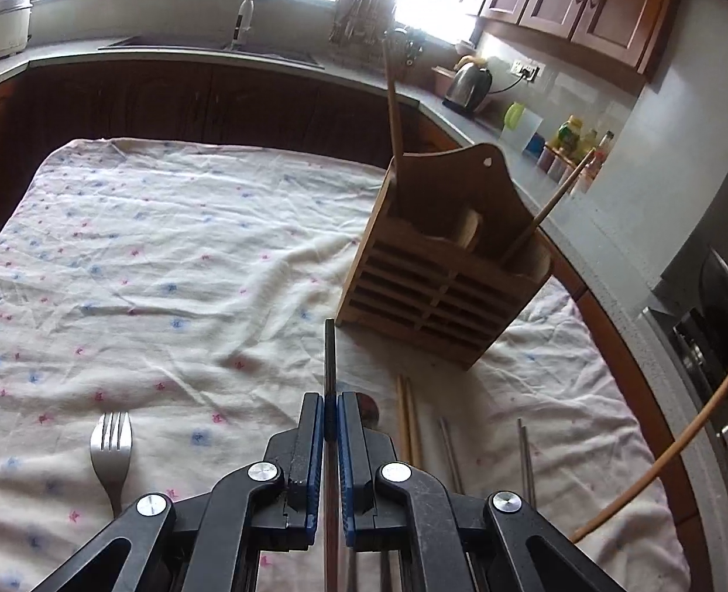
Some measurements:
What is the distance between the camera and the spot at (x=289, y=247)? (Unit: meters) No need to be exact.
0.37 meters
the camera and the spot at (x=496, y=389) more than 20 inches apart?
no
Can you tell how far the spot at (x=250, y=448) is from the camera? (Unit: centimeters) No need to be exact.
21 centimeters
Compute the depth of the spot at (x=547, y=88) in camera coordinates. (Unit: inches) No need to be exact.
48 inches
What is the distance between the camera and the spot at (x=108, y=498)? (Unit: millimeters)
148 millimeters
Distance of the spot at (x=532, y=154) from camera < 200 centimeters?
yes
